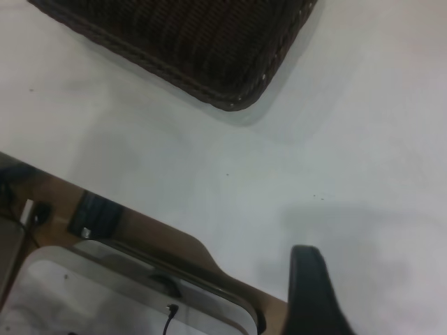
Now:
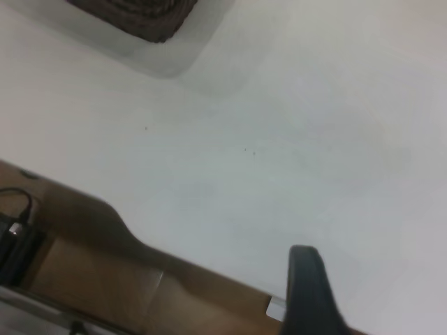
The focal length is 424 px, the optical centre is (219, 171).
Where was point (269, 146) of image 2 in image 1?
[336, 193]
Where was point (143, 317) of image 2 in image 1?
hidden
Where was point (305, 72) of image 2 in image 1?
[375, 119]
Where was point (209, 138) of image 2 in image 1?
[282, 184]
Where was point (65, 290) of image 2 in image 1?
[151, 236]
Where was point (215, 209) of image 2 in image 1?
[286, 248]
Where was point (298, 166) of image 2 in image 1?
[363, 212]
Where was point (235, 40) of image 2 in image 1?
[308, 87]
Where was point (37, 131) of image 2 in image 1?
[138, 177]
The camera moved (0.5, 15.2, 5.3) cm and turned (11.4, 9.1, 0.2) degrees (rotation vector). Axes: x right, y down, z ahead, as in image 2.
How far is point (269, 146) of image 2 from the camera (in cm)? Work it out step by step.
Match in image 1: (336, 193)
Lens distortion: small
With the camera's turn undone = (336, 193) rotated by (-11.4, -9.1, -0.2) degrees = (268, 277)
Parallax in y = 277 − 146 = 131 px
Pixels from centre = 277 − 171 = 106 px
Depth = (focal length × move down − pixels from centre × move ahead) ÷ parallax = (424 × 15.2 − 106 × 5.3) ÷ 131 = (6444.8 − 561.8) ÷ 131 = 5883 ÷ 131 = 44.9 cm
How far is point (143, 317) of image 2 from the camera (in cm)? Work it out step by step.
Match in image 1: hidden, so can't triangulate
Depth by eye ≈ 129.1 cm
